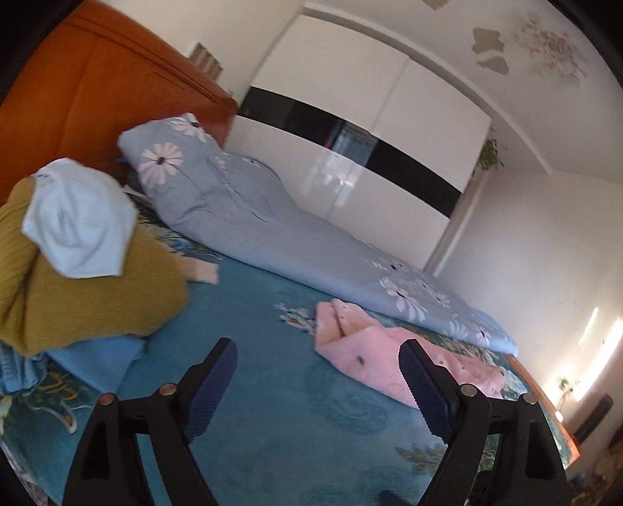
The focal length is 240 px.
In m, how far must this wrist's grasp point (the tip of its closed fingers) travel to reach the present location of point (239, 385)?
0.26

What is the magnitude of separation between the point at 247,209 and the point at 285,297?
0.48 metres

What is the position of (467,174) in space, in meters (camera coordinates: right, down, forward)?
(1.497, -0.960, 1.841)

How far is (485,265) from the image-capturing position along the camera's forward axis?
2.72 metres

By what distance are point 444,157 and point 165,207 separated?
2.21 m

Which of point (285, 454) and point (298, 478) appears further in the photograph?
point (285, 454)

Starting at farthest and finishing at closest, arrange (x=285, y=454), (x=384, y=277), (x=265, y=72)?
1. (x=265, y=72)
2. (x=384, y=277)
3. (x=285, y=454)

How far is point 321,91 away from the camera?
1.58 m

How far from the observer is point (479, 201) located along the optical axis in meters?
3.15

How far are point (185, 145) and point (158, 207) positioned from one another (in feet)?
0.84

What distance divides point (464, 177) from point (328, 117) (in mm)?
1399

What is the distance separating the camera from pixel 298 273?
72.8 cm

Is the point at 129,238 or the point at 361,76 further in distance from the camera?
the point at 361,76

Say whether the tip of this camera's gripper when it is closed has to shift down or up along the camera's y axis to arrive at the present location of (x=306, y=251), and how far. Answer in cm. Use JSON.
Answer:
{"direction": "up", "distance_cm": 11.3}

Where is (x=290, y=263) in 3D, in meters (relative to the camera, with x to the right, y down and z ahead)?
(-0.072, -0.028, 0.728)

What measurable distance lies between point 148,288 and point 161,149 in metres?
0.58

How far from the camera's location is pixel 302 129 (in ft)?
5.62

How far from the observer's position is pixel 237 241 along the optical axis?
0.70 meters

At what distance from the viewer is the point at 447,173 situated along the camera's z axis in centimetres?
184.8

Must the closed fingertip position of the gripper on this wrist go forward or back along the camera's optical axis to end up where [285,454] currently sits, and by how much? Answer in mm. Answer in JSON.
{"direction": "forward", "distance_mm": 115}

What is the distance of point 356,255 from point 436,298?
1.547ft

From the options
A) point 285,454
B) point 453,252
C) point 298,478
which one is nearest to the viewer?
point 298,478

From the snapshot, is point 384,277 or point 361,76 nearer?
point 384,277

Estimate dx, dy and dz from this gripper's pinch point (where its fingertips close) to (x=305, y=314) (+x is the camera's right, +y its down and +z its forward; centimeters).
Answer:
(-2.3, 7.1, 47.9)

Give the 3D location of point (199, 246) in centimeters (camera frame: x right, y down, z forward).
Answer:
(-34.0, -7.8, 65.2)

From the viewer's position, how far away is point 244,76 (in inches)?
56.18

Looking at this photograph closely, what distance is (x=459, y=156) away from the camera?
177.6 centimetres
